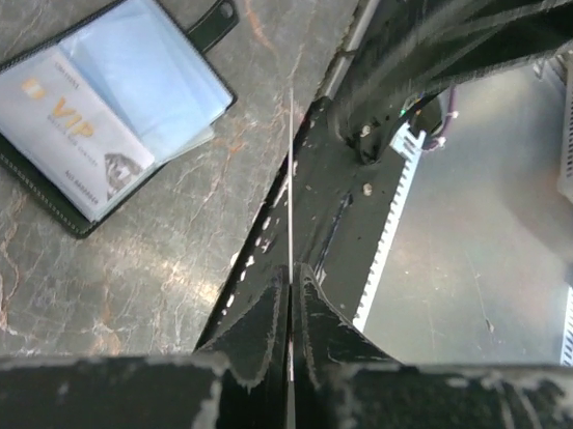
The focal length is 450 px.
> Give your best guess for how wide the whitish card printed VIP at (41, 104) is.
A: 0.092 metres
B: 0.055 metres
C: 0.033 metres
B
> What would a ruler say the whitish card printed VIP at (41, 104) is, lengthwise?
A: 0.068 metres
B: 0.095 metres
B
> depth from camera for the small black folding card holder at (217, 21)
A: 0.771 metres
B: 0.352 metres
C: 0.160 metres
B
